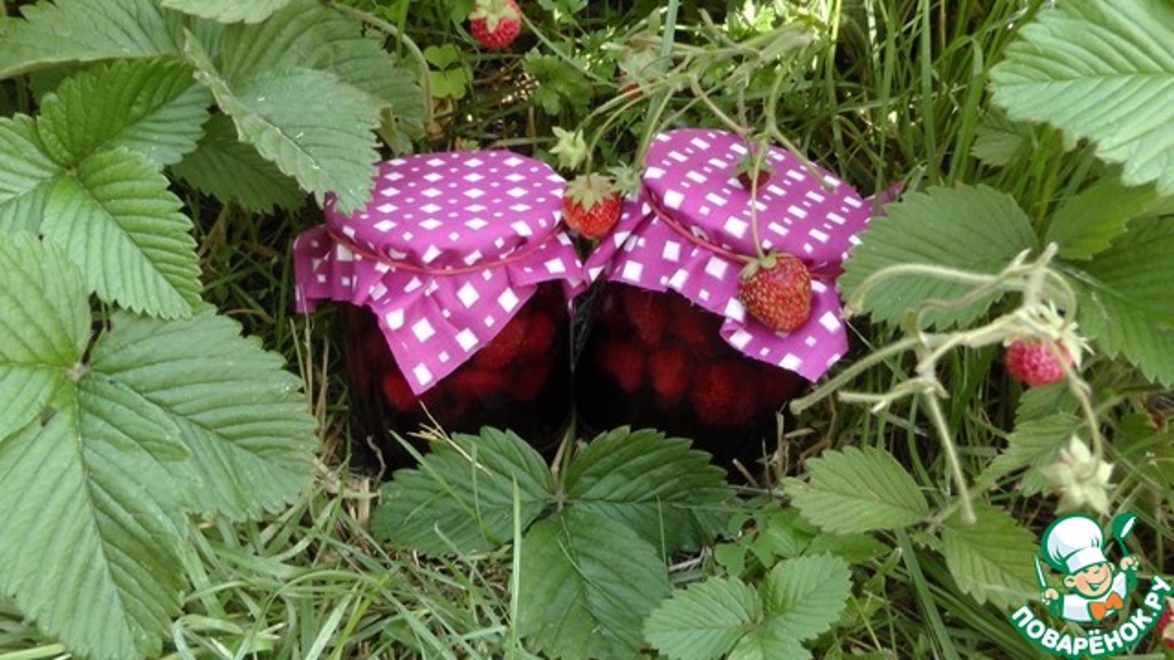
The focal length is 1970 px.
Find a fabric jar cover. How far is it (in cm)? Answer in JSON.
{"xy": [727, 228], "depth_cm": 64.5}
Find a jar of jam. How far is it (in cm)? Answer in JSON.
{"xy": [697, 305], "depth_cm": 66.3}
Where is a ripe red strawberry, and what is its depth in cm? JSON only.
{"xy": [776, 292], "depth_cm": 63.2}
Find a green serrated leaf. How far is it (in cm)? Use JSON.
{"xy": [219, 406], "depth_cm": 63.2}
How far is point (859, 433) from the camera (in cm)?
72.3
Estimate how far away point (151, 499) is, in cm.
60.6
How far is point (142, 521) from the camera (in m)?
0.606
